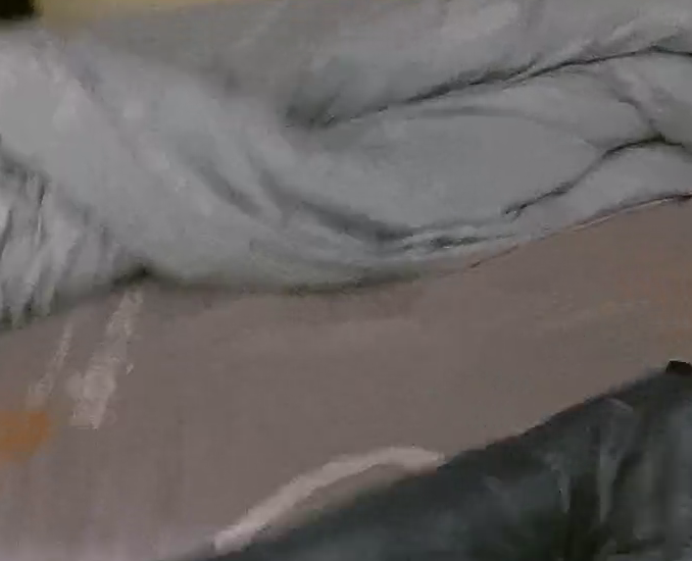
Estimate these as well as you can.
Which one is less deep in the scene, the surface at column 681, row 332 or the surface at column 287, row 301? the surface at column 681, row 332
Which is nearest the camera out of the surface at column 86, row 531 and the surface at column 189, row 276? the surface at column 86, row 531
Can you tell how far the surface at column 191, row 187 is from the camera? Measure in centimetres. approx. 48.1 centimetres
Report the depth value at the surface at column 202, row 309. Measure in centimetres. approx. 53.2 centimetres
In this picture, how far from the camera is the surface at column 250, row 9? Measure in centimetres. approx. 67.8 centimetres
How far from the surface at column 250, row 9 is the surface at column 202, row 309? Measure in centimetres. approx. 37.3 centimetres
How long would a straight line from the surface at column 681, row 332 to the surface at column 191, row 187 be? Measure in centimetres. approx. 37.5 centimetres
Could you tell me how far apart the surface at column 189, row 276 and the surface at column 86, row 531 really are? Measure in centimetres. approx. 27.7 centimetres
